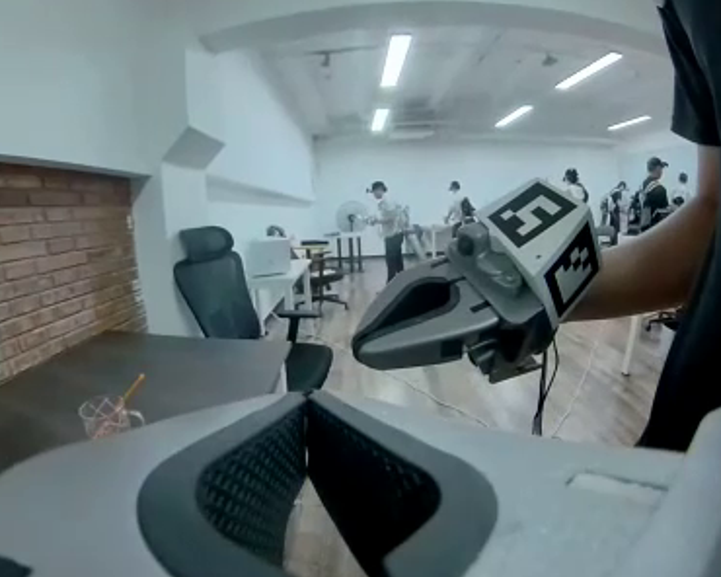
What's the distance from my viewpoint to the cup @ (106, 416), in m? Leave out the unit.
0.448

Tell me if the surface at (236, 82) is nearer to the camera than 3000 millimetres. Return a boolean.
True

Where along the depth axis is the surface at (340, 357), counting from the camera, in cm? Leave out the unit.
241.4

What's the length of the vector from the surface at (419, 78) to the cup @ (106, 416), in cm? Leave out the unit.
447.0

